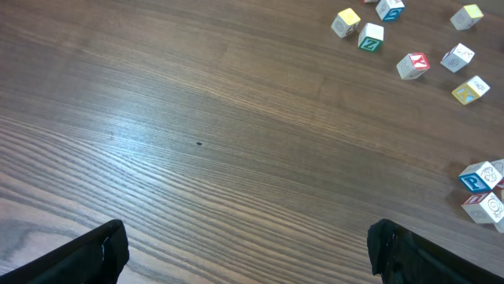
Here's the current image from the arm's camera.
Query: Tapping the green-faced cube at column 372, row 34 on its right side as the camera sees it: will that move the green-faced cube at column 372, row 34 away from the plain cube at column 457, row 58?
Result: yes
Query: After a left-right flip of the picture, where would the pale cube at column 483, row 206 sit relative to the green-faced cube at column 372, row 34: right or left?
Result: left
